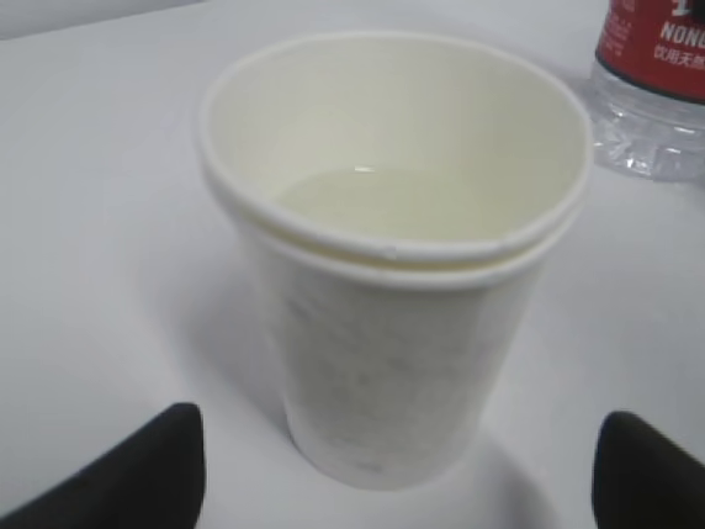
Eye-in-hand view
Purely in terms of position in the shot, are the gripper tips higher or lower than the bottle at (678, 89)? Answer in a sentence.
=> The gripper tips are lower in the shot.
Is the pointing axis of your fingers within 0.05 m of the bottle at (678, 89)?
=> no
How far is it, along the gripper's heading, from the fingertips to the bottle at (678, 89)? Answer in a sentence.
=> It's 0.134 m.
